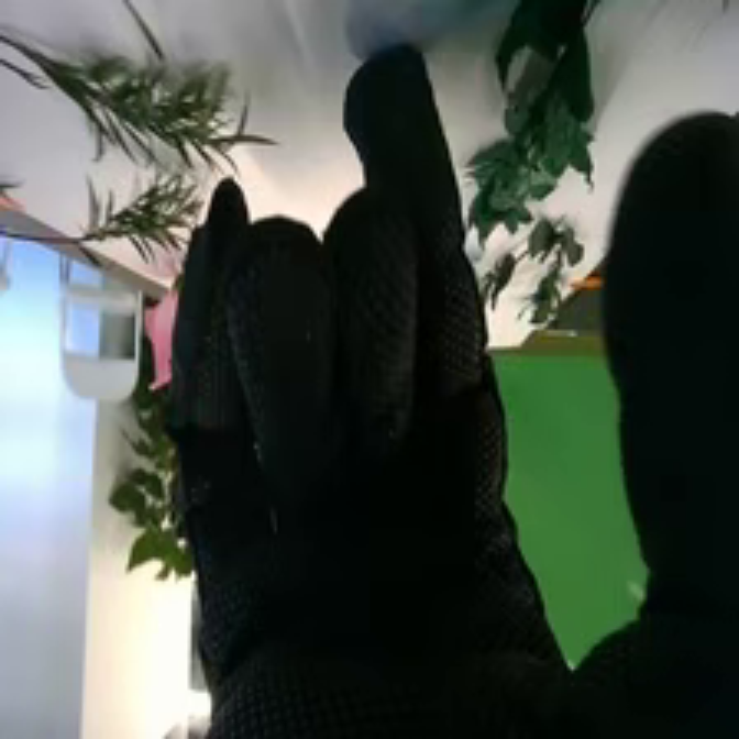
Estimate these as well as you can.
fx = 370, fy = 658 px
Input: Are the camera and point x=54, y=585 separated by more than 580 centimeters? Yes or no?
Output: no
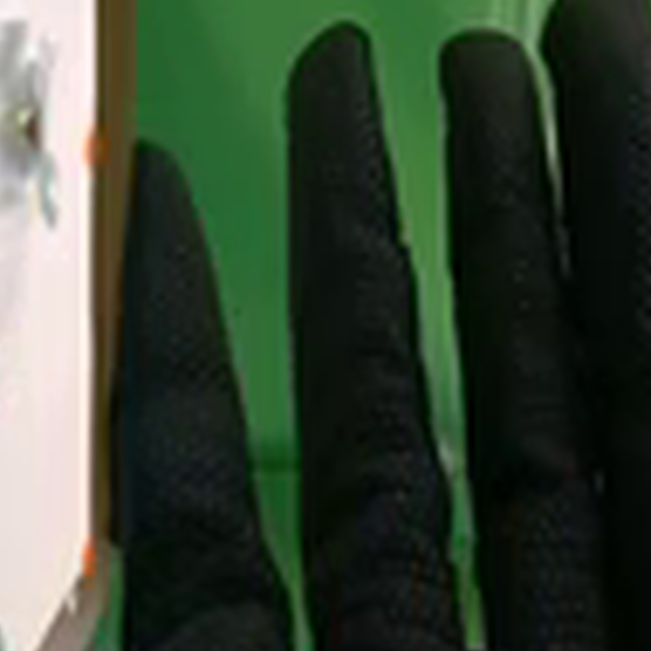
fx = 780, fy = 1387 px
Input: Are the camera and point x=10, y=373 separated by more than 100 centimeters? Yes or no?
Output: no
